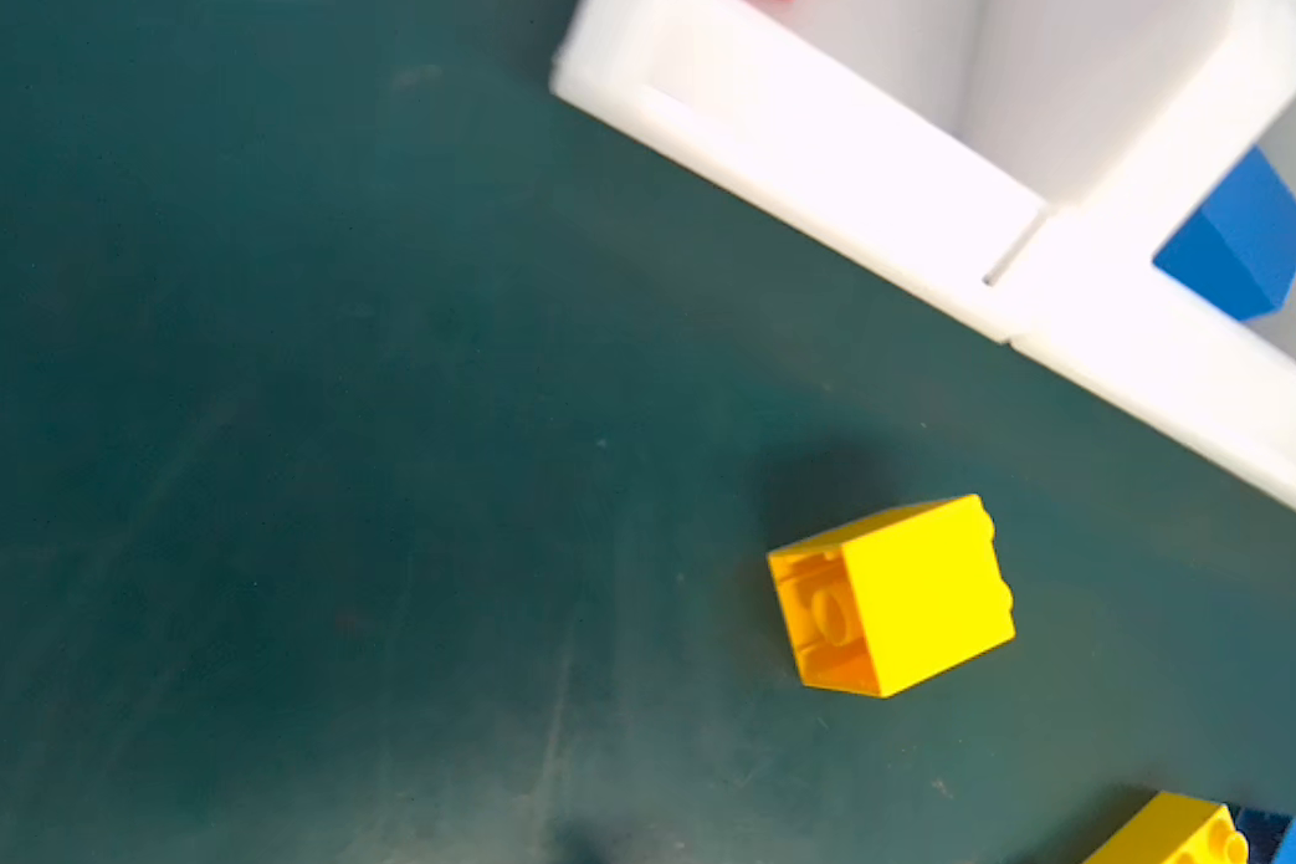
The object referred to as the yellow lego at x=890, y=589 is roughly 4.9cm long.
The camera sees the yellow lego at x=890, y=589 at a depth of 18.0cm.
